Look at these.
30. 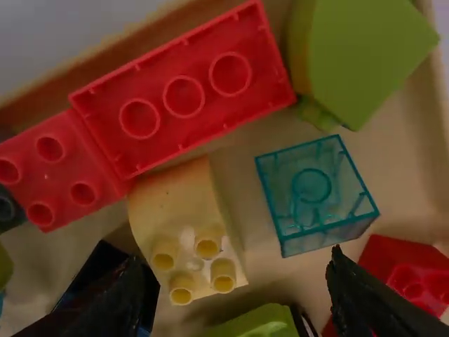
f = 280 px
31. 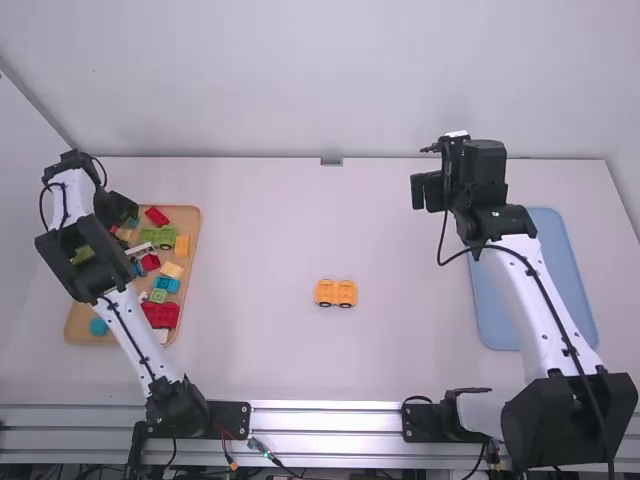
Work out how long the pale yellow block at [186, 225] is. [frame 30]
5.0 centimeters.
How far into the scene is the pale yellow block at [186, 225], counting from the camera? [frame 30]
9.8 centimeters.
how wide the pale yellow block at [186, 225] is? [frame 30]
3.3 centimeters.
